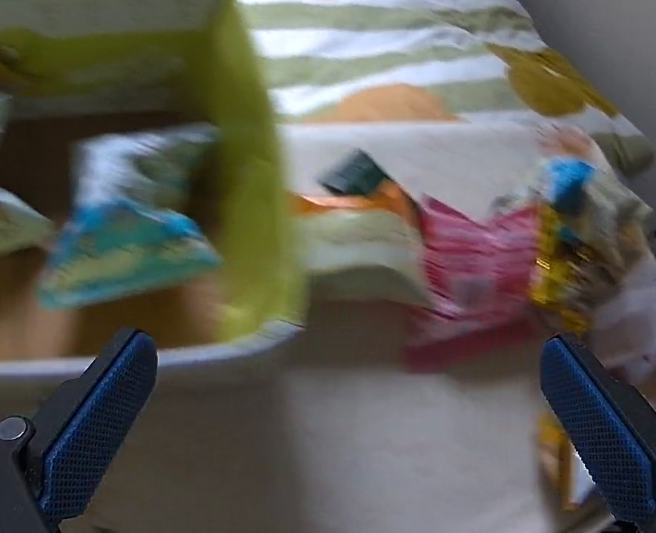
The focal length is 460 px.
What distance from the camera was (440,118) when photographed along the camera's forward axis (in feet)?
2.257

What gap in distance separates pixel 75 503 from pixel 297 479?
0.813 ft

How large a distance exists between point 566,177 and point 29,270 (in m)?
0.458

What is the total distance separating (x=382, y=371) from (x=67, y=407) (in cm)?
28.1

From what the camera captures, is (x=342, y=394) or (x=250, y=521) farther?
(x=342, y=394)

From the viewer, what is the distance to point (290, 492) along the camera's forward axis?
0.293 m

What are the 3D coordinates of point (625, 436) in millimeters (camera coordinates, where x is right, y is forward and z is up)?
(58, 72, -36)

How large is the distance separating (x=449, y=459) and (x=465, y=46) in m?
0.823

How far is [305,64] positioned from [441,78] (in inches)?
9.72

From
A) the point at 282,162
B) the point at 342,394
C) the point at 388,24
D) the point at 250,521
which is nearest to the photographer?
the point at 282,162

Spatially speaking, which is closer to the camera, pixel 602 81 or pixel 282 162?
pixel 282 162

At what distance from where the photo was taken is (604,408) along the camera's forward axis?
8.1 cm

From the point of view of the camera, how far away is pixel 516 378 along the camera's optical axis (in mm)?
360

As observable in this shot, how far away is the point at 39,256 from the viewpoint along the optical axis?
11.99 inches

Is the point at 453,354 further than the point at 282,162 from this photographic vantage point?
Yes

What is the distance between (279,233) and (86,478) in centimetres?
17.2

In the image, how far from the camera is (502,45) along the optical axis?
0.865 meters

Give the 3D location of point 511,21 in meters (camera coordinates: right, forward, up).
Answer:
(0.432, 0.897, 0.568)

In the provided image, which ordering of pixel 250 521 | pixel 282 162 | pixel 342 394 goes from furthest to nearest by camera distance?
1. pixel 342 394
2. pixel 250 521
3. pixel 282 162

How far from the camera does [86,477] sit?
7.9 cm

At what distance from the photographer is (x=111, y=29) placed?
29.2 centimetres

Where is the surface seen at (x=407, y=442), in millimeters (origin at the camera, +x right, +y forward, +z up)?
(58, 322, -134)

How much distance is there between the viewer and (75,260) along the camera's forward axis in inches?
10.43
